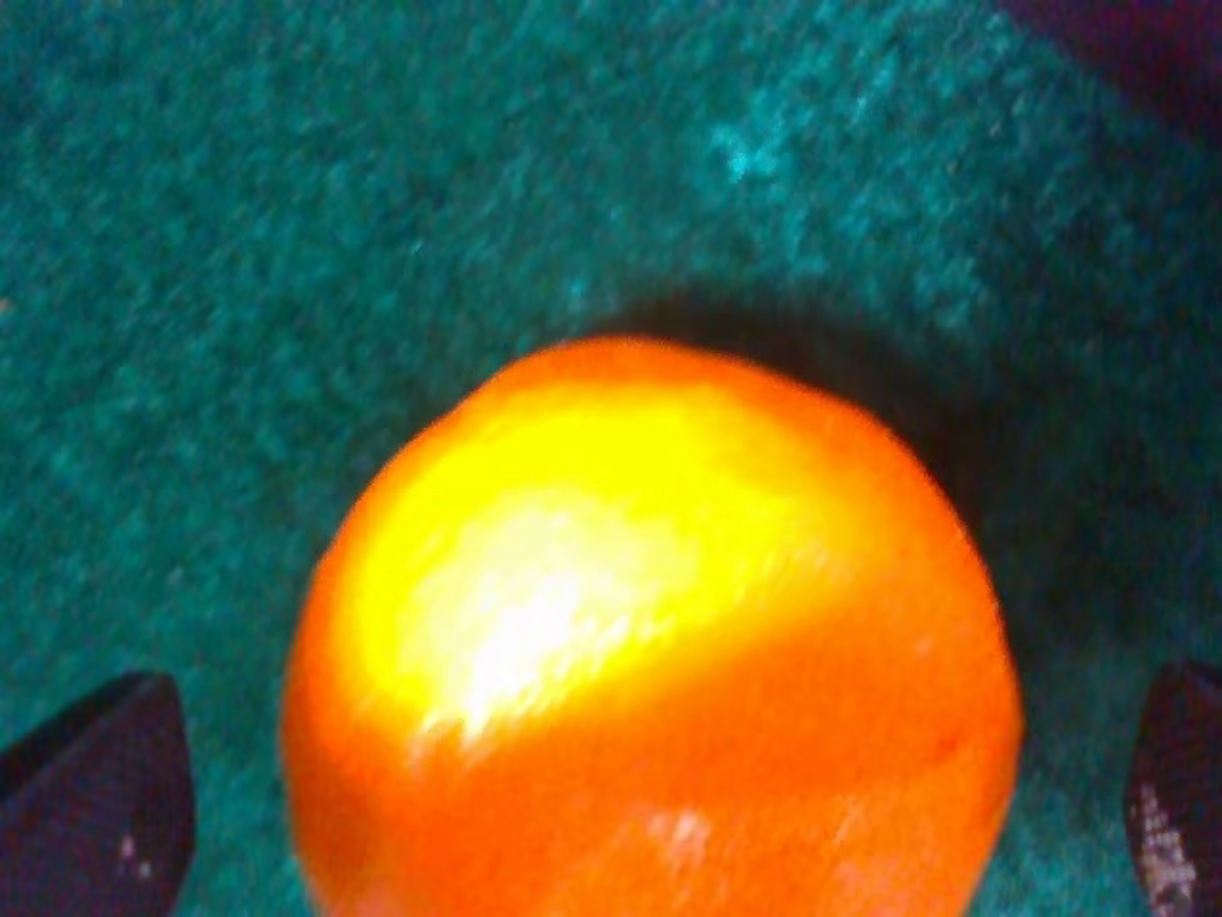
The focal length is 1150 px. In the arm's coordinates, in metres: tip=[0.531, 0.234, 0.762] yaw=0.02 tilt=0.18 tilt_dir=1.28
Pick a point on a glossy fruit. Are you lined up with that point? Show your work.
Glossy fruit: at (650, 631)
Going straight down, the gripper lands at: (653, 747)
Error right in the picture ≈ -0.002 m
Error up in the picture ≈ 0.021 m
Picture right, in the arm's axes = (cos(yaw), sin(yaw)) = (cos(0.02), sin(0.02)) = (1.000, 0.020)
Picture up, in the arm's axes = (-sin(yaw), cos(yaw)) = (-0.020, 1.000)
Move = error right × picture right + error up × picture up = -0.002 × (1.000, 0.020) + 0.021 × (-0.020, 1.000) = (-0.002, 0.021) m
Target = tip + move = (0.531, 0.234) + (-0.002, 0.021) = (0.529, 0.255) m
Length of the move = √((-0.002)² + 0.021²) = 0.021 m
Lined up (within 0.02 m)? 0.021 ≥ 0.02, so no
